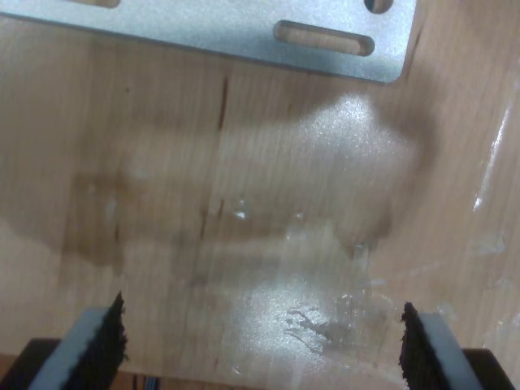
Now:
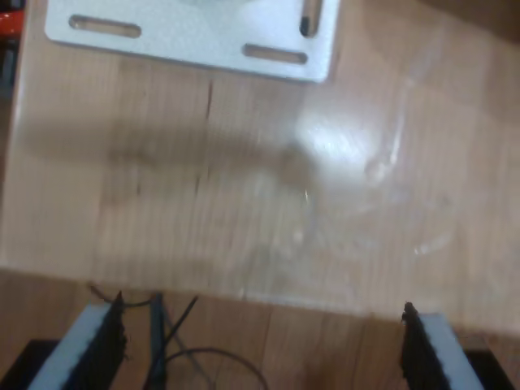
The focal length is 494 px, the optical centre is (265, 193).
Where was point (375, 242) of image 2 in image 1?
[450, 308]
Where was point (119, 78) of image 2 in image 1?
[89, 68]
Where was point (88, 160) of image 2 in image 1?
[44, 188]
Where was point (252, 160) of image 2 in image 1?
[282, 192]
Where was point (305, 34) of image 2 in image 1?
[371, 9]
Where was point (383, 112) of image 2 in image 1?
[476, 127]
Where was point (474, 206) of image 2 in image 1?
out of view
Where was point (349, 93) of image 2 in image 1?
[430, 98]
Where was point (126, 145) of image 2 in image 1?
[99, 168]
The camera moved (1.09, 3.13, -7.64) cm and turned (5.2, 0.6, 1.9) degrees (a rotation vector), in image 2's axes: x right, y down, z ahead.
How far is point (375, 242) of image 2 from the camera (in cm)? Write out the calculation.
Same point in image 1: (450, 308)
Lens distortion: small
Without the rotation = (450, 308) rotated by (-5.2, -0.6, -1.9) degrees = (453, 350)
Disparity in y = 350 - 242 = 108 px
Pixels from centre = 350 - 193 = 157 px
Depth = (focal length · move down - pixels from centre · move ahead) / disparity = (494 · 3.13 - 157 · (-7.64)) / 108 = (1546.22 - (-1199.48)) / 108 = 2745.7 / 108 = 25.4 cm
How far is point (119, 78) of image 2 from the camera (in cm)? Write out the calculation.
Same point in image 1: (89, 68)
Lens distortion: small
Without the rotation = (89, 68) rotated by (-5.2, -0.6, -1.9) degrees = (83, 120)
Disparity in y = 120 - 78 = 42 px
Pixels from centre = 120 - 193 = -73 px
Depth = (focal length · move down - pixels from centre · move ahead) / disparity = (494 · 3.13 - (-73) · (-7.64)) / 42 = (1546.22 - 557.72) / 42 = 988.5 / 42 = 23.5 cm
